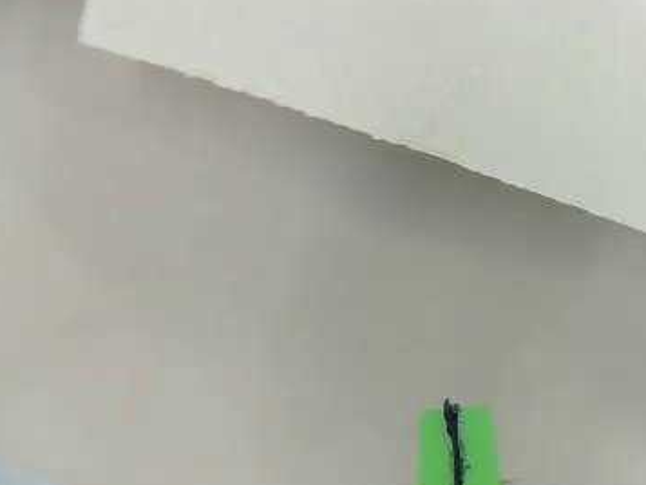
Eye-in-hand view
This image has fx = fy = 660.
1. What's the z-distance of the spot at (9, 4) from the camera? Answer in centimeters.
approx. 36.8 centimeters
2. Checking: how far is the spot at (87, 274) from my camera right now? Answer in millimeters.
approx. 413 millimeters
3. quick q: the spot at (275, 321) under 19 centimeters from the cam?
no
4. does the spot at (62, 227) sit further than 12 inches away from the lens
yes
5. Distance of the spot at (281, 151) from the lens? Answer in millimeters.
approx. 365 millimeters
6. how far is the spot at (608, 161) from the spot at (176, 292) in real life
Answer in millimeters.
approx. 271 millimeters
